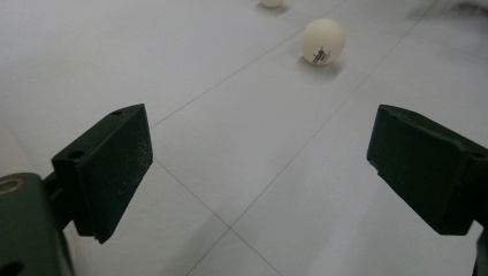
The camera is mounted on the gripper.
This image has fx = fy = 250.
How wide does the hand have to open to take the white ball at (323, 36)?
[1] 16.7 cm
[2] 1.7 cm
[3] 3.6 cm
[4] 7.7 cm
[3] 3.6 cm
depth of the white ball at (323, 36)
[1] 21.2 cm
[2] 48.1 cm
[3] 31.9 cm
[1] 21.2 cm
